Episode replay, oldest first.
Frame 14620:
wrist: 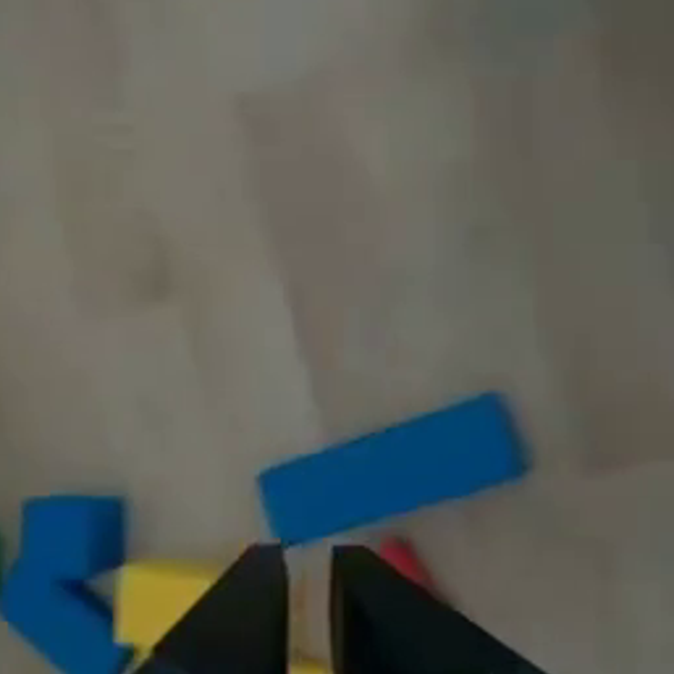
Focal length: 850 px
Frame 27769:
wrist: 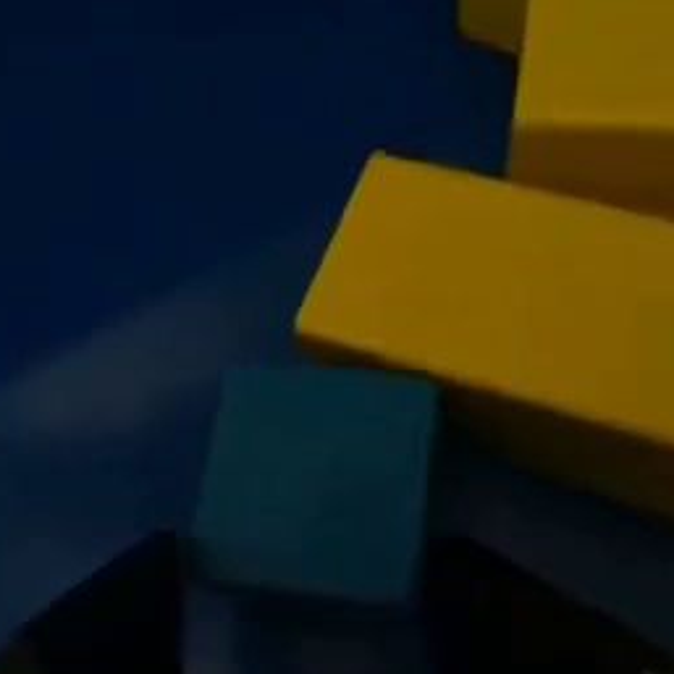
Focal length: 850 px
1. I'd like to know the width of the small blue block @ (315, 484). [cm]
2.8
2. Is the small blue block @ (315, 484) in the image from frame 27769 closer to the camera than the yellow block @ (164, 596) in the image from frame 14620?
yes
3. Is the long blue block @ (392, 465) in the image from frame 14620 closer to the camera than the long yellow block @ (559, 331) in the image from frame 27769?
no
